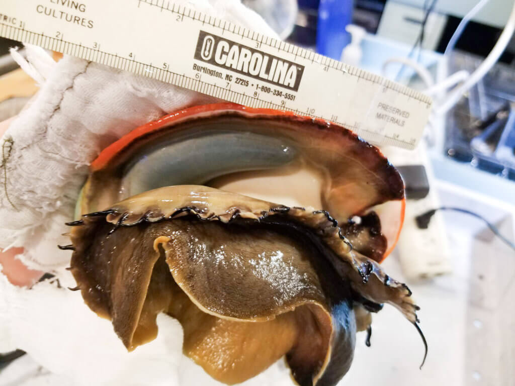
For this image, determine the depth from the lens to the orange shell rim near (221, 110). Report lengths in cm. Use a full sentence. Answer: The distance between the lens and the orange shell rim near (221, 110) is 15.0 cm.
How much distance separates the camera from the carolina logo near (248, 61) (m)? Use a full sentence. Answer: The carolina logo near (248, 61) is at a depth of 0.152 m.
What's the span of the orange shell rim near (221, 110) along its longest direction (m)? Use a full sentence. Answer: The longest visible dimension of the orange shell rim near (221, 110) is 0.103 m.
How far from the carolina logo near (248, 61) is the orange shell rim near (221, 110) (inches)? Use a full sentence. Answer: The orange shell rim near (221, 110) and the carolina logo near (248, 61) are 0.8 in apart.
